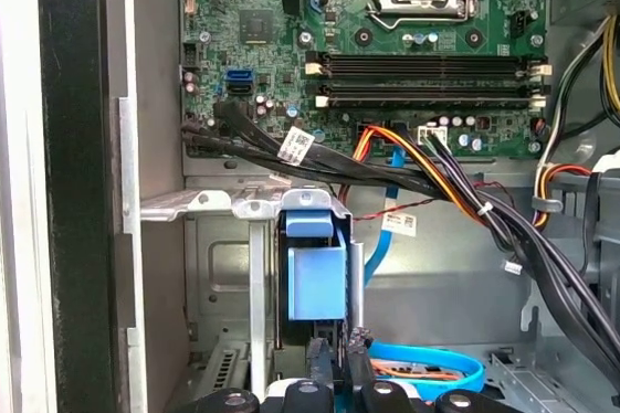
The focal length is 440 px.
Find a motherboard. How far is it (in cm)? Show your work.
Position in the image: (336, 25)
Edge pixels: (182, 36), (544, 36)
Size in the image = 544 - 182 = 362 px
Real size ≈ 24.2 cm
Depth = focal length × real size / size in the image = 440 × 24.2 / 362 = 29.4 cm
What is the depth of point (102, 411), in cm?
14.1
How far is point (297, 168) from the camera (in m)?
0.234
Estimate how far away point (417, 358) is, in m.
0.204
